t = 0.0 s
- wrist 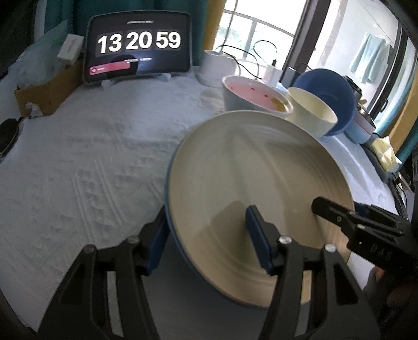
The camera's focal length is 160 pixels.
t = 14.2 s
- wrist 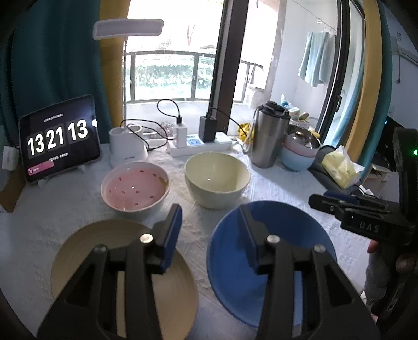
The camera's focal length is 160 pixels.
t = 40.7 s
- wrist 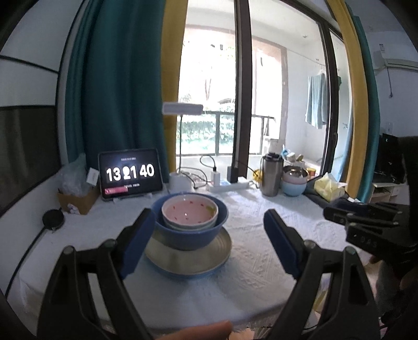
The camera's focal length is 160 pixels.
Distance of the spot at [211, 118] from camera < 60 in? no
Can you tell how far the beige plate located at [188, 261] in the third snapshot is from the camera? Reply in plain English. The camera is 11 in from the beige plate located at [188, 261] in the third snapshot.
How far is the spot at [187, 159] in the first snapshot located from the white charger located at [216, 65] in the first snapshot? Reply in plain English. Close to 12 in.
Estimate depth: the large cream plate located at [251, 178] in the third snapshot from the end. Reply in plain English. It's about 6 in away.
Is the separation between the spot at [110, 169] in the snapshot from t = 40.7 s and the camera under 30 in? yes
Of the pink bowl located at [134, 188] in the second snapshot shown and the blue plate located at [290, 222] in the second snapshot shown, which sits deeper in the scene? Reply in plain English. The more distant is the pink bowl.
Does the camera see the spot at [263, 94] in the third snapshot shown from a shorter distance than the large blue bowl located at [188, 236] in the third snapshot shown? no
